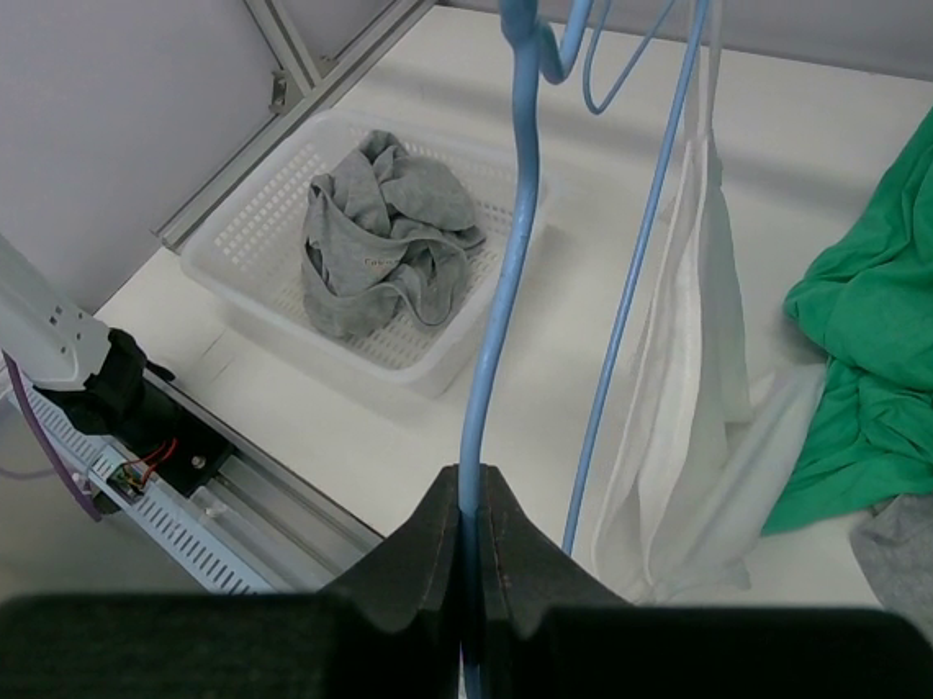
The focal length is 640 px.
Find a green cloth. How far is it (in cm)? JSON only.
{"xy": [896, 302], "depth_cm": 48.5}
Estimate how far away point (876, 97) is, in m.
0.679
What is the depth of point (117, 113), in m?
0.791
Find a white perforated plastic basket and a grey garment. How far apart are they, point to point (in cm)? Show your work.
White perforated plastic basket: at (246, 252), depth: about 71.8 cm
Grey garment: at (392, 229), depth: about 63.7 cm
Offset in the image plane: about 17.5 cm
Depth offset = 71.8 - 63.7 = 8.1 cm
Distance = sqrt(offset in the image plane^2 + depth offset^2) = sqrt(17.5^2 + 8.1^2) = 19.3 cm
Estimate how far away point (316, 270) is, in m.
0.672
